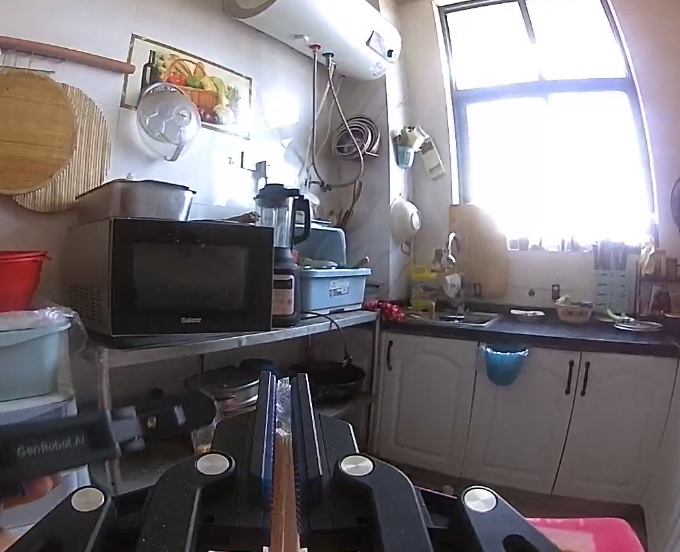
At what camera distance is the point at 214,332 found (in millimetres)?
879

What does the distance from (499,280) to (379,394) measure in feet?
2.759

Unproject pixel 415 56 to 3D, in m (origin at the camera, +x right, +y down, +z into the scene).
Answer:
(0.504, -1.333, 2.157)

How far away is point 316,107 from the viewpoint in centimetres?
172.8

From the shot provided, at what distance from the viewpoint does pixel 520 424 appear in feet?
4.414

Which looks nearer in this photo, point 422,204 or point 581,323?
point 581,323

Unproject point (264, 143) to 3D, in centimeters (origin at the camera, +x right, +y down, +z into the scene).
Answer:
(-30.9, -56.8, 162.1)

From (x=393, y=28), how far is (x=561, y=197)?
1215 millimetres

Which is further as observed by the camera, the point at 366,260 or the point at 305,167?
the point at 305,167

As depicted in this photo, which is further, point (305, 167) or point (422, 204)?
point (422, 204)

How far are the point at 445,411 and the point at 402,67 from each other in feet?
6.249

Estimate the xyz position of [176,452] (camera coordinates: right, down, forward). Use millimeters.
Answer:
(-447, 501, 980)

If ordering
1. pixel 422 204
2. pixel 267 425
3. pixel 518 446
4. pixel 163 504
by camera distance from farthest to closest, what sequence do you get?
pixel 422 204 > pixel 518 446 > pixel 267 425 > pixel 163 504

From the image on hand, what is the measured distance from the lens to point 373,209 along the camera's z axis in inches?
78.05

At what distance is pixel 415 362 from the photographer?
1596 mm

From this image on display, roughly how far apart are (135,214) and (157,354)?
1.041ft

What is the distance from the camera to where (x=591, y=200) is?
1750 mm

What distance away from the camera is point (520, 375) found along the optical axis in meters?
1.352

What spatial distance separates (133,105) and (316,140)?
3.160 ft

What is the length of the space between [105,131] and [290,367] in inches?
47.13

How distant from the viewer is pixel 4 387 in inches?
21.45

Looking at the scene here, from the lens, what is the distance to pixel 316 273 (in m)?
1.385

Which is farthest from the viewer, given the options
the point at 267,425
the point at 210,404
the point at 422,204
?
the point at 422,204
